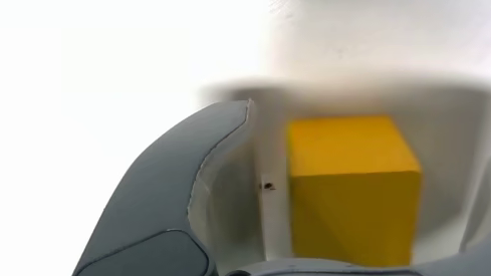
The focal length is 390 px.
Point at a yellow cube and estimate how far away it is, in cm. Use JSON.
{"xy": [355, 171], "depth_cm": 11.3}
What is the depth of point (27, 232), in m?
0.189
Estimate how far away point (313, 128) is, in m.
0.142
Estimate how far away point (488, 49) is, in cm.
13.8
